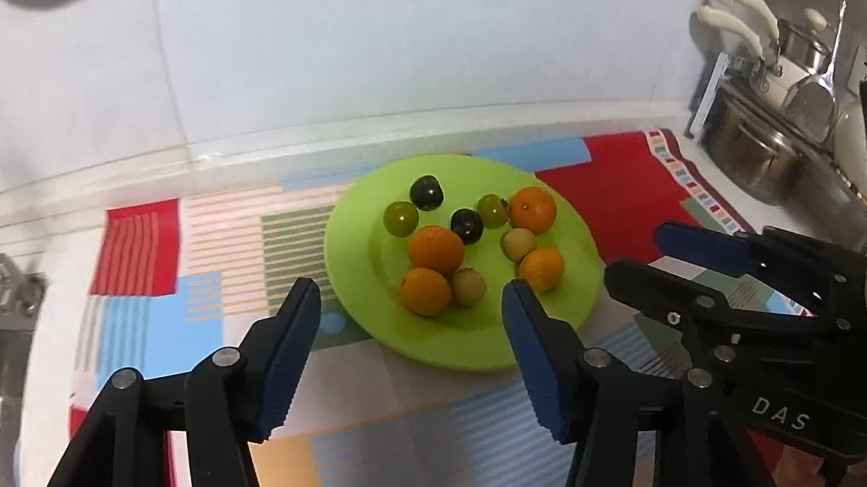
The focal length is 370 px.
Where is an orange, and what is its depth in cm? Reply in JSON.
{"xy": [434, 248], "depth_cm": 25.0}
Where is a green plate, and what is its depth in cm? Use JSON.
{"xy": [366, 261], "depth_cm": 26.9}
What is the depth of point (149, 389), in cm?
6.2
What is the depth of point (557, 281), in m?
0.255
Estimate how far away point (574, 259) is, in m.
0.277
